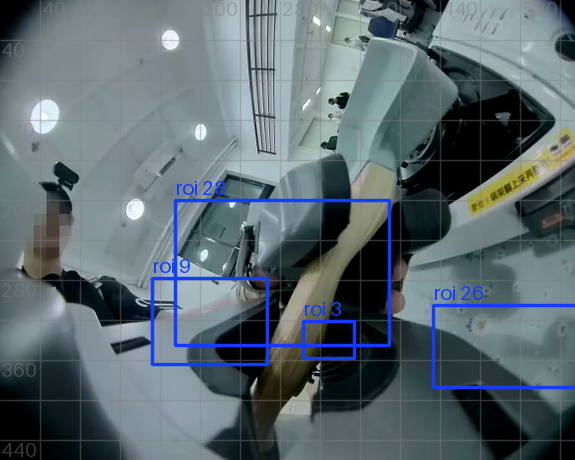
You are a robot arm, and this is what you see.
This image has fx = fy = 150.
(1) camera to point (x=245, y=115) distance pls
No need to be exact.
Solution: 15 ft
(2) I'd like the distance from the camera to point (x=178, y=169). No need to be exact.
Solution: 14 ft
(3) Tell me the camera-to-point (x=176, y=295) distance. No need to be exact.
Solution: 12 ft
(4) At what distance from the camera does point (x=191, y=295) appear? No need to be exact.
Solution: 13 ft
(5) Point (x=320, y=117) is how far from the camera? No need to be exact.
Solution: 23 ft
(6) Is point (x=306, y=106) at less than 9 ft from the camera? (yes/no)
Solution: No
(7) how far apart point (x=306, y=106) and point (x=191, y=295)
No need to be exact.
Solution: 26 ft
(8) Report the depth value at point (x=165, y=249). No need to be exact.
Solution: 13 ft
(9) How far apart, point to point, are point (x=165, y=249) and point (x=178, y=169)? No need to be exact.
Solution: 9 ft
